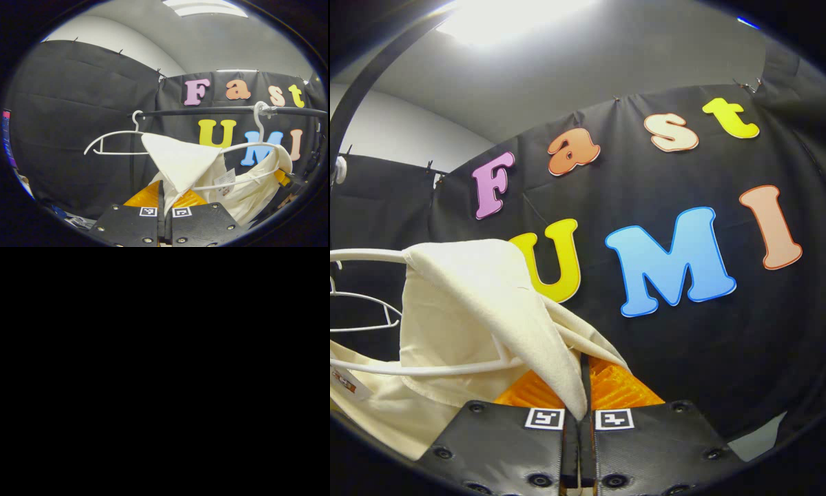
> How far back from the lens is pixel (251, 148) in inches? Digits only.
22.1
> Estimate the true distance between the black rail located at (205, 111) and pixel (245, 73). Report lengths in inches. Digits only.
38.4
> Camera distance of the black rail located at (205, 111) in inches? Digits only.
11.9
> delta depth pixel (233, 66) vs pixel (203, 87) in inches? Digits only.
30.2
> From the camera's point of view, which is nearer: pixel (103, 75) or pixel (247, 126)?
pixel (247, 126)
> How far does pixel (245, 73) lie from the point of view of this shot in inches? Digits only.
29.7
